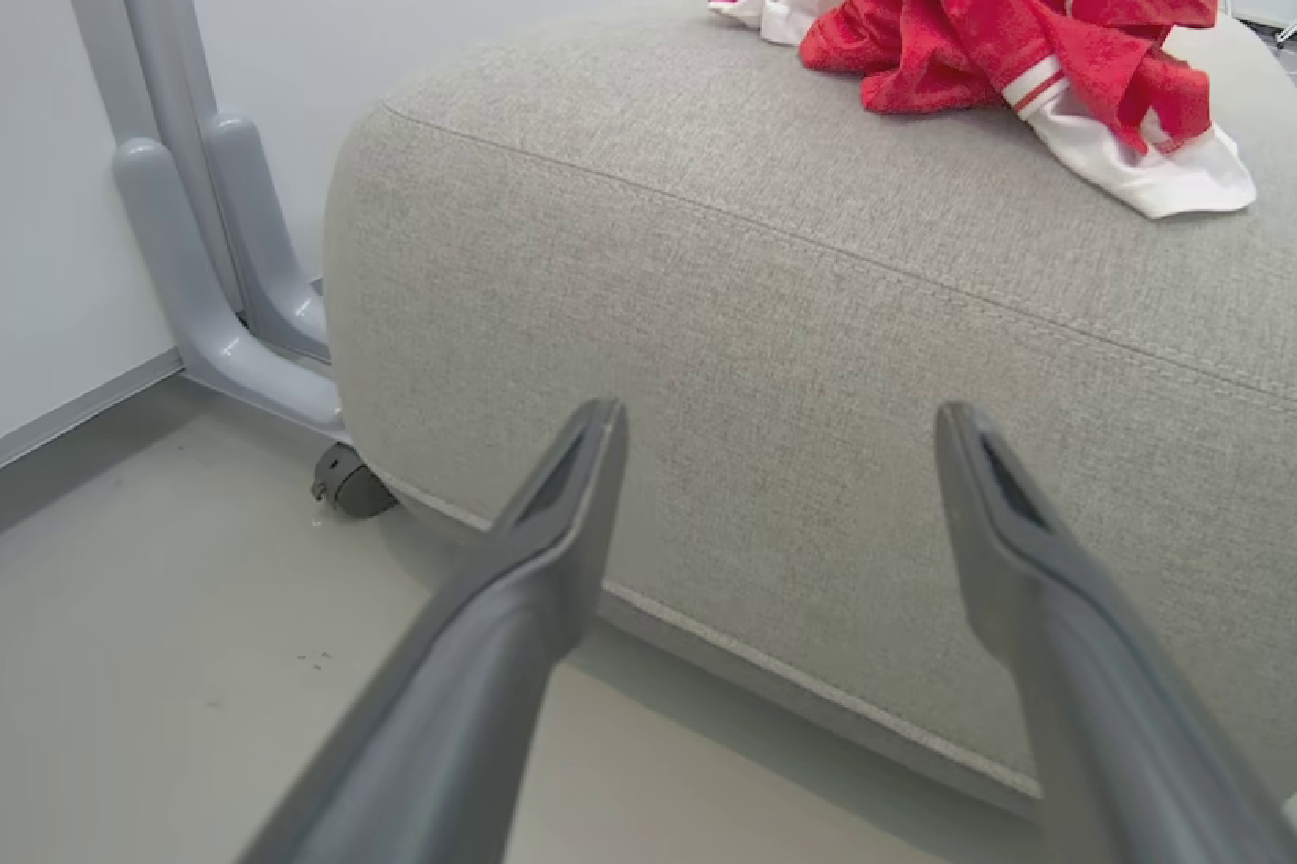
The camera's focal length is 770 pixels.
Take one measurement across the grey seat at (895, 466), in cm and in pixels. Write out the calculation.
Physical size ≈ 31.0 cm
Opposite edges: (890, 755), (903, 118)
Size in pixels = √((903 − 890)² + (755 − 118)²) = 637 px
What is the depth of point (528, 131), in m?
0.344
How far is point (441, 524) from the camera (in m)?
0.461
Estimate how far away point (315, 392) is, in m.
0.561
